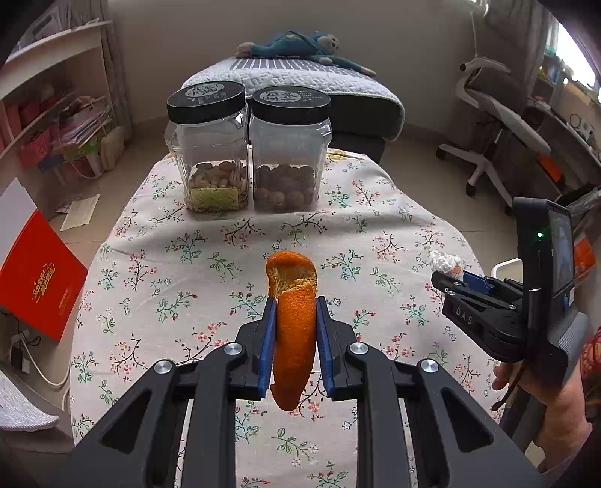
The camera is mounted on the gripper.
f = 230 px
point (157, 208) depth (from camera) (mm):
313
shallower of point (406, 157) and point (124, 392):
point (124, 392)
depth reading for point (428, 191) (mm):
864
point (480, 299) range from camera (mm):
140
